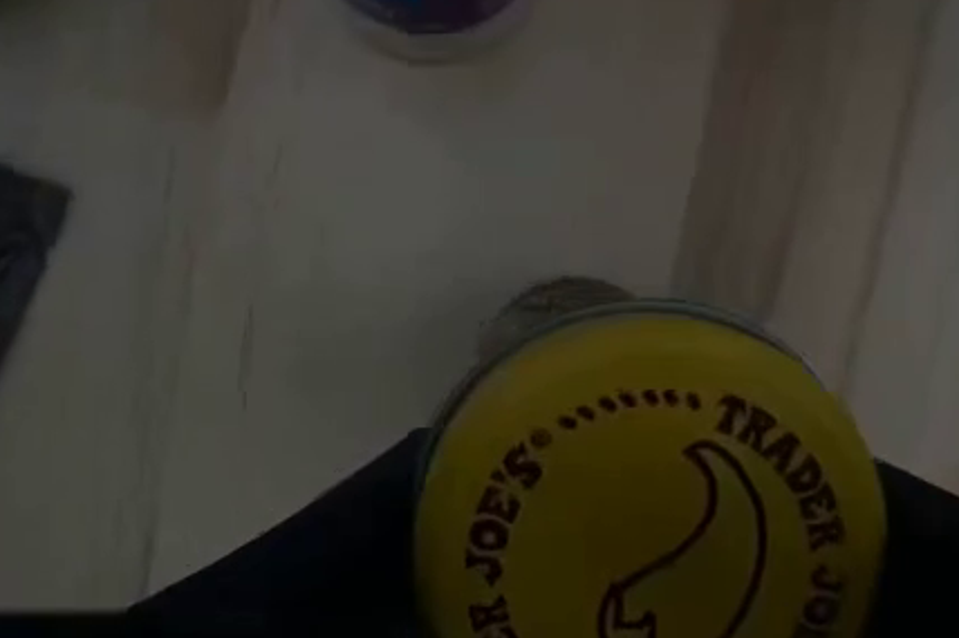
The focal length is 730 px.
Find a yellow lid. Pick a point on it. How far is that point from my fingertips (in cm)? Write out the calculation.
Where the fingertips would meet: at (628, 460), depth ≈ 10.9 cm
Yellow lid: at (653, 511), depth ≈ 7.2 cm
Ahead = object depth - fingertip depth = 7.2 - 10.9 = -3.7 cm
Right of the fingertips ≈ -0.1 cm
Down from the fingertips ≈ -0.1 cm
Total distance = √(ahead² + right² + down²) = √((-3.7)² + (-0.1)² + (-0.1)²) = 3.7 cm
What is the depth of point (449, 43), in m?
0.169
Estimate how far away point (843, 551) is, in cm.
7.4
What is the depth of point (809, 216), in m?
0.184
